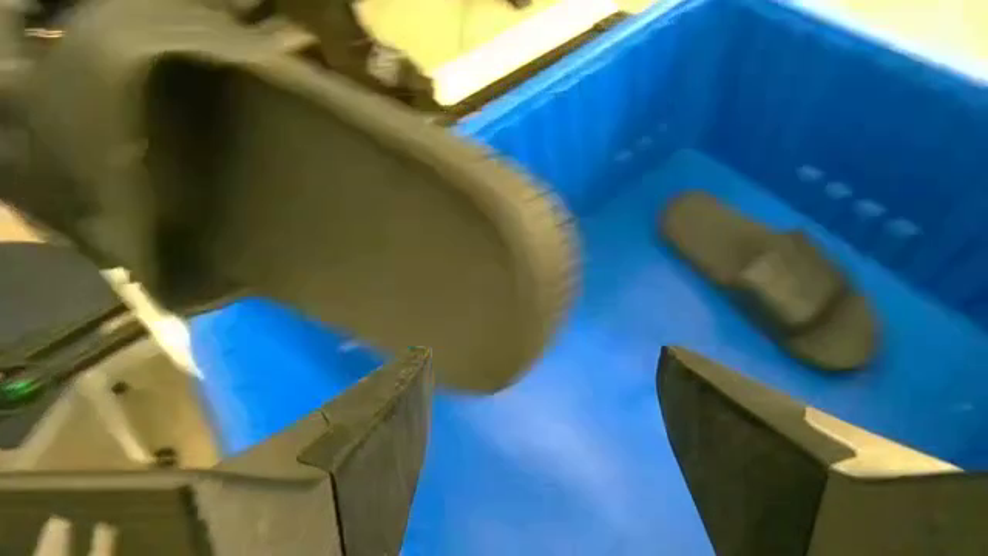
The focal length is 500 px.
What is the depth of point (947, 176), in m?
0.40
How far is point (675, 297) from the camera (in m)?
0.53
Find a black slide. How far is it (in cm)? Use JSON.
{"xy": [788, 286], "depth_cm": 45.4}
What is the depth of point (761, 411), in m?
0.07
